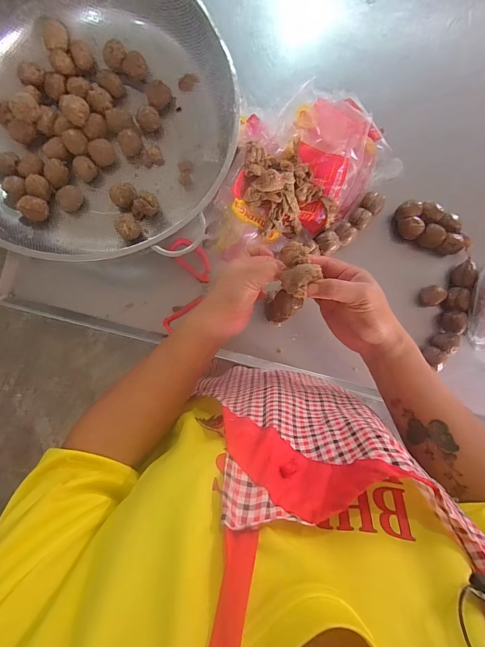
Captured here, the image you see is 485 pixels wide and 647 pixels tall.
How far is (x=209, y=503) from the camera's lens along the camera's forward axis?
0.19 metres

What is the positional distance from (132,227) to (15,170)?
184mm

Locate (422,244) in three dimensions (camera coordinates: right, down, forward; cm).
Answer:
(28.6, -12.5, 48.4)

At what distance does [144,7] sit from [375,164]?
40.4cm

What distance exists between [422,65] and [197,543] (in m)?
0.73

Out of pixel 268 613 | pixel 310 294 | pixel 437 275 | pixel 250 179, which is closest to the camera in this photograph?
pixel 268 613

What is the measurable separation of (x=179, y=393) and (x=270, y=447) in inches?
4.96

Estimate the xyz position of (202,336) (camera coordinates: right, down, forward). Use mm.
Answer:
(-43, 14, 329)

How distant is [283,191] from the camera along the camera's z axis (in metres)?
0.44

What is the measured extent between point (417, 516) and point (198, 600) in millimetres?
147

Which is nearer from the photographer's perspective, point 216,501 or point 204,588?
point 204,588

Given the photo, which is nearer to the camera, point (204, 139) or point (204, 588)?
point (204, 588)

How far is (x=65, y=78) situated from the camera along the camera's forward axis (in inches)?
17.61

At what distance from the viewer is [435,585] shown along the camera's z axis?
0.556ft

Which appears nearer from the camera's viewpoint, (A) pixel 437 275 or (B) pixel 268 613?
(B) pixel 268 613

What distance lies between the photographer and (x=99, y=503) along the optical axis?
23.9 cm

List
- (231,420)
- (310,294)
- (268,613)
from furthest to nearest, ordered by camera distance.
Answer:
(310,294), (231,420), (268,613)

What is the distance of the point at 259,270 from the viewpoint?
0.33 meters

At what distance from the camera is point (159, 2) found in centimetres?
41.1

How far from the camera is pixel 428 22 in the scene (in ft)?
1.67

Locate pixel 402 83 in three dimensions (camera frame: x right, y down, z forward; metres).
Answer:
(0.267, -0.401, 0.508)

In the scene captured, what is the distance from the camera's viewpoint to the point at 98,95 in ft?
1.50

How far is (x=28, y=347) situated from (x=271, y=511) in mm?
1400
